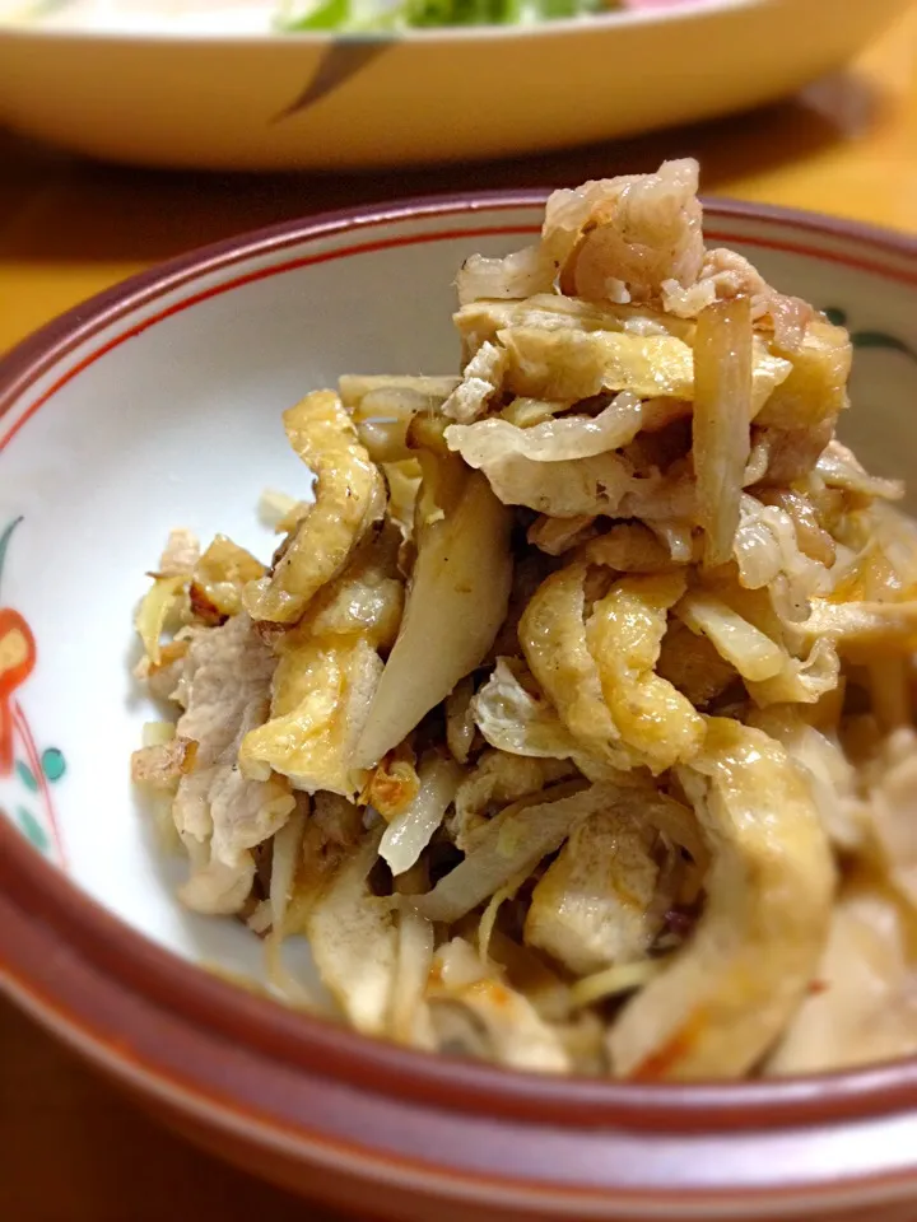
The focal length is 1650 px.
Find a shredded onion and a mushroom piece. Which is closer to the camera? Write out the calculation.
Shredded onion: at (722, 420), depth ≈ 23.7 cm
Mushroom piece: at (736, 919), depth ≈ 20.5 cm
Comparison: 20.5 < 23.7
Closer: mushroom piece
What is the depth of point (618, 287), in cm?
26.0
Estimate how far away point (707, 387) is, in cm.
23.7
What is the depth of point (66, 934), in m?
0.212
